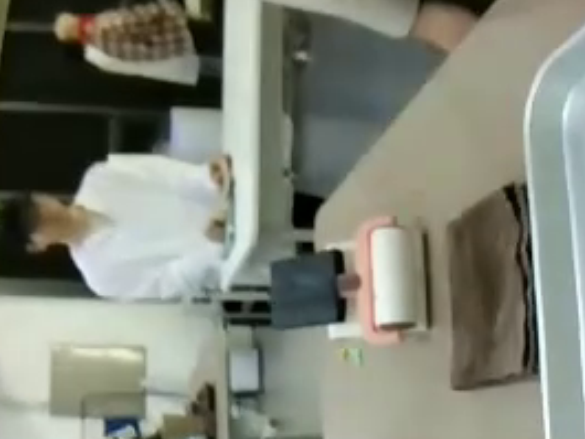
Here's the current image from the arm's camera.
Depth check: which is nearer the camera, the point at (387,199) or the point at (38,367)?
point at (387,199)
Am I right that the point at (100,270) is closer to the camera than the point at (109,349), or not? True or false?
true
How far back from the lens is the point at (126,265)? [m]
2.49
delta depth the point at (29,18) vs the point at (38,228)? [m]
3.55
